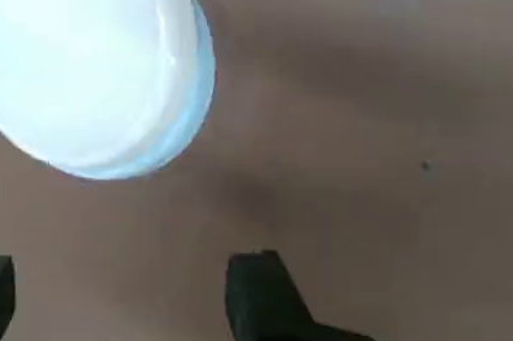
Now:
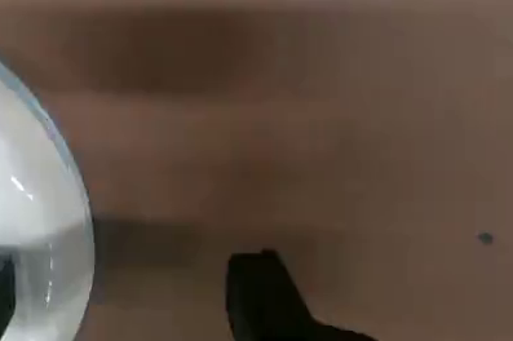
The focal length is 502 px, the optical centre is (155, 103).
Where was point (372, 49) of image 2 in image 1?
[392, 44]
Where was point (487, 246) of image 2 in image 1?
[425, 172]
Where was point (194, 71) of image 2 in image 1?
[293, 28]
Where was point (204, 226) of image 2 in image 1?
[272, 113]
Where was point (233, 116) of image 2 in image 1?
[306, 58]
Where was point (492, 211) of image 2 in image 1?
[433, 153]
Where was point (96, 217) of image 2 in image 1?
[216, 91]
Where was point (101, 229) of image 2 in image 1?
[217, 98]
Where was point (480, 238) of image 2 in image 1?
[422, 166]
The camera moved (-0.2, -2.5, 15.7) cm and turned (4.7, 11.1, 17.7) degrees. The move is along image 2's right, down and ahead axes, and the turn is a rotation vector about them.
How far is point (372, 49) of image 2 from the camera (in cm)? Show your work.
Same point in image 1: (392, 44)
Lens distortion: small
With the camera's turn undone = (392, 44) rotated by (-4.7, -11.1, -17.7) degrees = (261, 38)
Parallax in x = 261 − 372 = -111 px
Pixels from centre = 261 − 155 = 106 px
Depth = (focal length × move right − pixels from centre × move ahead) / parallax = (502 × (-0.2) − 106 × 15.7) / (-111) = (-100.4 − 1664.2) / (-111) = -1764.6 / (-111) = 15.9 cm
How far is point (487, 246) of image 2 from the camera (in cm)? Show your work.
Same point in image 1: (425, 172)
Lens distortion: small
With the camera's turn undone = (425, 172) rotated by (-4.7, -11.1, -17.7) degrees = (326, 141)
Parallax in x = 326 − 487 = -161 px
Pixels from centre = 326 − 155 = 171 px
Depth = (focal length × move right − pixels from centre × move ahead) / parallax = (502 × (-0.2) − 171 × 15.7) / (-161) = (-100.4 − 2684.7) / (-161) = -2785.1 / (-161) = 17.3 cm
